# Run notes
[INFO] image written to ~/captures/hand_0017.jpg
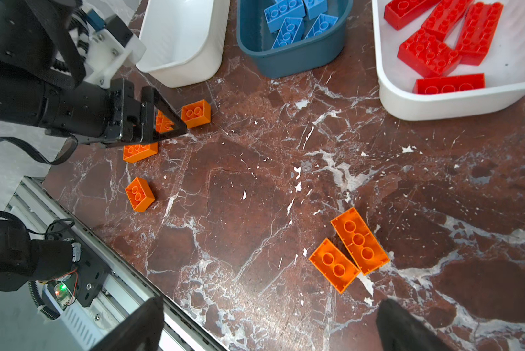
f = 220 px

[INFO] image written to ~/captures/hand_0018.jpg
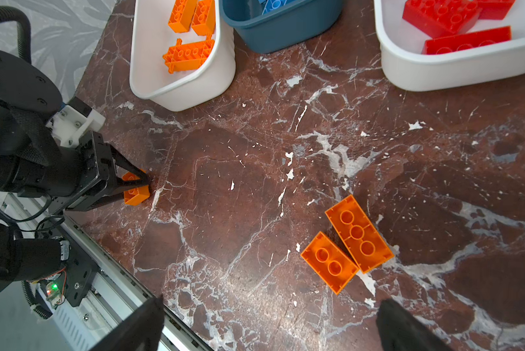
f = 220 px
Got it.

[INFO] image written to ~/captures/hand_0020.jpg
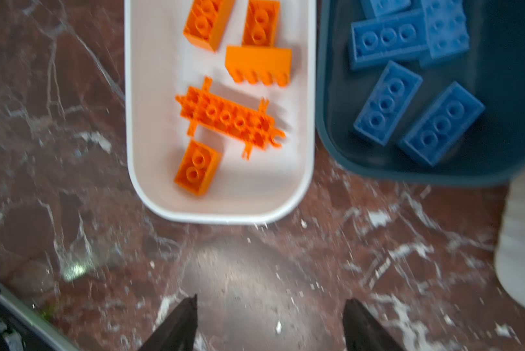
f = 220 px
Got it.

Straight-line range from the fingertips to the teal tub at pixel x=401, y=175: thirteen centimetres.
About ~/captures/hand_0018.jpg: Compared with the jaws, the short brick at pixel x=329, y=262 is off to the right.
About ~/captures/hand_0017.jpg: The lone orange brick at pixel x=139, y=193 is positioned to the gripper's left.
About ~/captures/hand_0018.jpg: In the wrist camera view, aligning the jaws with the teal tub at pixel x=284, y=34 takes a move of three centimetres to the right and twelve centimetres up.
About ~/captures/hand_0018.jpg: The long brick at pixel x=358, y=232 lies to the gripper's right.
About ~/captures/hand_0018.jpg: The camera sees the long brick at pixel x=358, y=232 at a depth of twenty-one centimetres.
